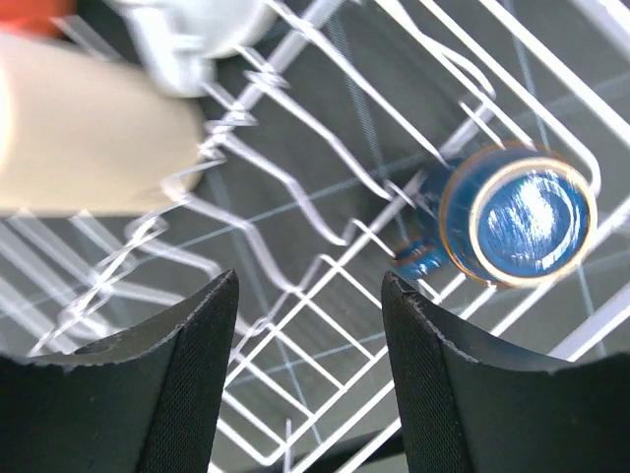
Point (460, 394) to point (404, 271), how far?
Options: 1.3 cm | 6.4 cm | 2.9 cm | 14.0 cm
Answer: 14.0 cm
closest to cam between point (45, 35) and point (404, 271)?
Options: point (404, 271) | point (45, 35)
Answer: point (404, 271)
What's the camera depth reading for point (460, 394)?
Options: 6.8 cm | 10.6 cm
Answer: 6.8 cm
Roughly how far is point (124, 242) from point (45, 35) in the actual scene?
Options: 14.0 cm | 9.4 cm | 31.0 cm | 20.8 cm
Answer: 14.0 cm
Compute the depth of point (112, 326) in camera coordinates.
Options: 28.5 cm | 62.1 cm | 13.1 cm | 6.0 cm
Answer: 28.5 cm
